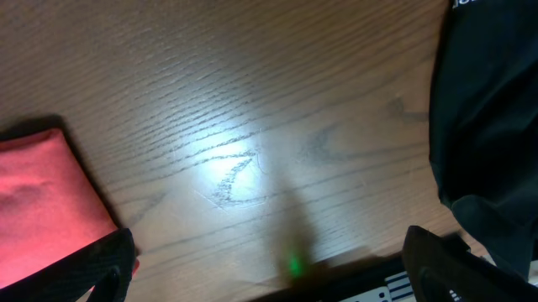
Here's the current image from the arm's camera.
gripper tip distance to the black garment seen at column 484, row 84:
216 millimetres
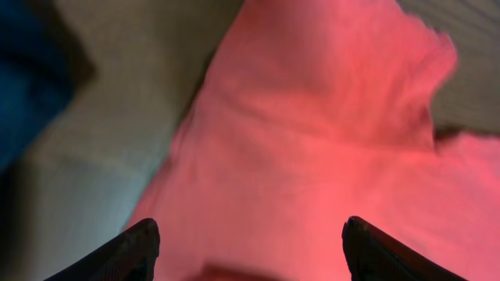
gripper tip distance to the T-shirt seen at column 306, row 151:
147 millimetres
